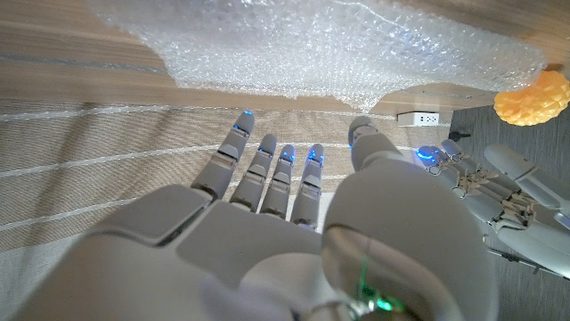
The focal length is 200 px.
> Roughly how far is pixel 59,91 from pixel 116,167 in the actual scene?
Roughly 18.6 cm in a straight line.
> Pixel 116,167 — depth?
Around 50.1 cm.
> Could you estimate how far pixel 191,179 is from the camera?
The camera is 56.7 cm from pixel 191,179.
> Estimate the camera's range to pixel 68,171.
Maybe 46.7 cm.
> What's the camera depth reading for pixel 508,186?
It's about 22.0 cm away.
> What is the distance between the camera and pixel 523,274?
That's 142.9 cm.
